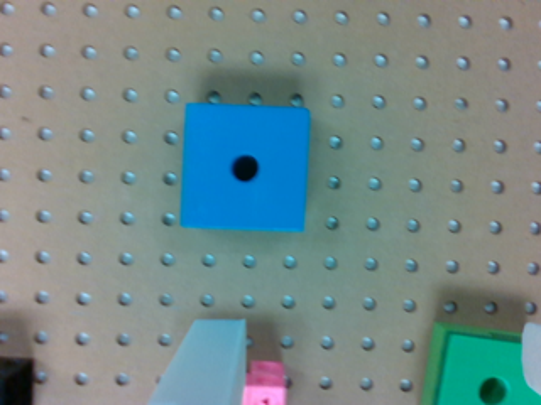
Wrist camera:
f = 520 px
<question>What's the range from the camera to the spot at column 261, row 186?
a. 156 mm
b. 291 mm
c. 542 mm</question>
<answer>b</answer>
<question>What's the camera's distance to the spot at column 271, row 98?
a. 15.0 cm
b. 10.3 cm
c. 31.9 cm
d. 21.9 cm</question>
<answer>c</answer>
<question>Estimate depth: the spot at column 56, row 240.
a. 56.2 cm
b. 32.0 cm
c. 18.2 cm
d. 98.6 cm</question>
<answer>b</answer>
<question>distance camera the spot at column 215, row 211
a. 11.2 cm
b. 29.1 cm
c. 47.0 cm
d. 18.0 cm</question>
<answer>b</answer>
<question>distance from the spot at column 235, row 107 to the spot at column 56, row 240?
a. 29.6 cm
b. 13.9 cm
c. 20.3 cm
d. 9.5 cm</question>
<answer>b</answer>
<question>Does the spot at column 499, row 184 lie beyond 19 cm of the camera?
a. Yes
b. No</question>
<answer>a</answer>
